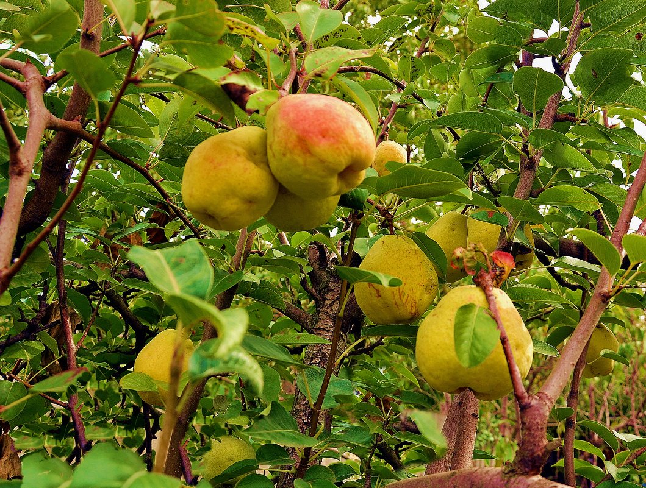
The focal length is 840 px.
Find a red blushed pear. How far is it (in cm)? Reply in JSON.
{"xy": [318, 145], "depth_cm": 55.6}
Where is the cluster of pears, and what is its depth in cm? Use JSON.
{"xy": [280, 165], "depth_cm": 56.5}
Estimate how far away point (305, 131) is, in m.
0.557
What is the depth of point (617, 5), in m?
0.834
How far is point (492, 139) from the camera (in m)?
0.817
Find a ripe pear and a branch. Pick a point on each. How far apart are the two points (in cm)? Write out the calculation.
Ripe pear: at (448, 359), depth ~ 62.3 cm
Branch: at (207, 335), depth ~ 68.3 cm
Gap across the image ~ 18.7 cm
Depth gap = 68.3 - 62.3 = 6.0 cm
Straight-line distance = sqrt(gap across the image**2 + depth gap**2) = sqrt(18.7**2 + 6.0**2) = 19.6 cm
